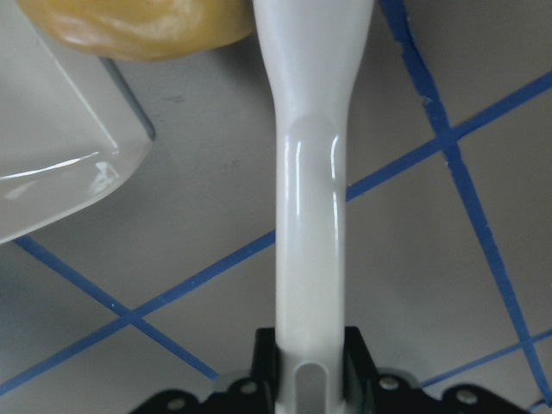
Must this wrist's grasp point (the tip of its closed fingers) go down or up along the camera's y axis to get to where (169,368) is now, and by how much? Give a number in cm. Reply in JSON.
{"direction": "down", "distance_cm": 7.3}

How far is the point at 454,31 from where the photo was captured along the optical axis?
193 mm

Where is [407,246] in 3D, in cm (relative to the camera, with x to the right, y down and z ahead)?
(8.6, 2.9, 27.3)

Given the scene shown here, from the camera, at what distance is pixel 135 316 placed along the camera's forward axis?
281 mm

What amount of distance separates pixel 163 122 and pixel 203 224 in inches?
2.68

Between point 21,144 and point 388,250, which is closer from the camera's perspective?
point 21,144

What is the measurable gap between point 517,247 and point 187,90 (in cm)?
24.9

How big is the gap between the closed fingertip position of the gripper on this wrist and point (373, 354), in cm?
20.7

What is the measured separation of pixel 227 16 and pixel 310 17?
1.28 inches

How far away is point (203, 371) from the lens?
32.7 centimetres

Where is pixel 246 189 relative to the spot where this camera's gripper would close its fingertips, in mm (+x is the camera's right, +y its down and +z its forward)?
(-31, -69, 72)

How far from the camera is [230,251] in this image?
0.26 m

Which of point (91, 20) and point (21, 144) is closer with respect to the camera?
point (91, 20)

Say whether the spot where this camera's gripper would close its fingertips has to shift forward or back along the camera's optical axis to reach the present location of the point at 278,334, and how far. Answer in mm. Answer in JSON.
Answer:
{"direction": "back", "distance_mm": 20}

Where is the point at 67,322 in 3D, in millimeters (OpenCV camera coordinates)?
(-149, 82, 277)

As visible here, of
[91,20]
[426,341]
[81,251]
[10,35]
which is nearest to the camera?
[91,20]

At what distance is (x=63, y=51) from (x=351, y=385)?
183 millimetres

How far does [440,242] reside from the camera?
27.5 cm

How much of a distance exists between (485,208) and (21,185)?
27.7cm

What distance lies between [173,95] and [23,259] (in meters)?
0.14

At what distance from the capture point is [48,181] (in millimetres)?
213

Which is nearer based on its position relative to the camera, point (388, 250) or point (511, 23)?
point (511, 23)

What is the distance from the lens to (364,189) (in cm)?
24.1

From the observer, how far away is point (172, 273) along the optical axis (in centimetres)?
26.2

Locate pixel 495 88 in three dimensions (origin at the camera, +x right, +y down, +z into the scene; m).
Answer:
(0.115, -0.062, 0.213)

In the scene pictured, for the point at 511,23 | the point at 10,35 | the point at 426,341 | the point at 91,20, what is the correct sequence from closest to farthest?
the point at 91,20 → the point at 10,35 → the point at 511,23 → the point at 426,341

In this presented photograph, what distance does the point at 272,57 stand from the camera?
0.425ft
